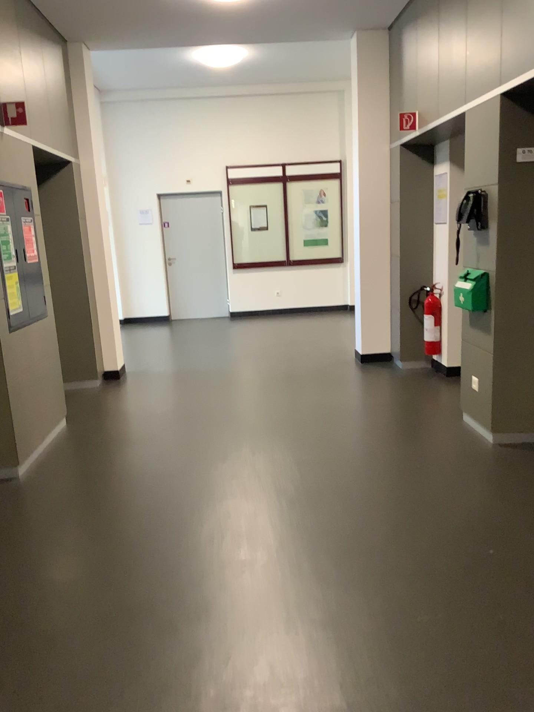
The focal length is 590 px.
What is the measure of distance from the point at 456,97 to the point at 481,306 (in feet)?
4.50

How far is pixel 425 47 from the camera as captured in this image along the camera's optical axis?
4395 millimetres

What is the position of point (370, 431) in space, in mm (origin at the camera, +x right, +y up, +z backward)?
(712, -540, -4141)

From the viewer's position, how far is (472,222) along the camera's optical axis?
3.69m

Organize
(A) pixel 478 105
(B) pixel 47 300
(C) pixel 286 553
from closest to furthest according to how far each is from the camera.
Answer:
1. (C) pixel 286 553
2. (A) pixel 478 105
3. (B) pixel 47 300

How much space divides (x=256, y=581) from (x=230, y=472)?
43.9 inches

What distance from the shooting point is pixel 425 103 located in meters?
4.41

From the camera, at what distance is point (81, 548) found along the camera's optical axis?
276 cm

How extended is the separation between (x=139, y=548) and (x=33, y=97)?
11.0 ft

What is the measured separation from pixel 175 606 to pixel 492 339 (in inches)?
93.9

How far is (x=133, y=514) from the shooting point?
120 inches

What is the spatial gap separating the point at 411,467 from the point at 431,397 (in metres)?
1.50

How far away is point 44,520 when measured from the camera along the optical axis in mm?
3059

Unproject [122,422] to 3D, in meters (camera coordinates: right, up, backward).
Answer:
(-1.12, -0.53, -4.55)

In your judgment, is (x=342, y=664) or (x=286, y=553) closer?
(x=342, y=664)

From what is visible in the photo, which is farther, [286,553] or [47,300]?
[47,300]

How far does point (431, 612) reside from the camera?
2203 millimetres

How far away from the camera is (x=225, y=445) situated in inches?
157

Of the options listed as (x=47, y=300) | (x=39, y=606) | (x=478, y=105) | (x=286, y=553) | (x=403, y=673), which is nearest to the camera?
(x=403, y=673)

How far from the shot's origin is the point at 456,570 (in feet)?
8.03

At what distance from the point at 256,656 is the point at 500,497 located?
5.34 feet

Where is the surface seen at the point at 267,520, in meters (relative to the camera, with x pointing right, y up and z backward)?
(-0.01, -0.82, -2.93)

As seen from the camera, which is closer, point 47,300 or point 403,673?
point 403,673
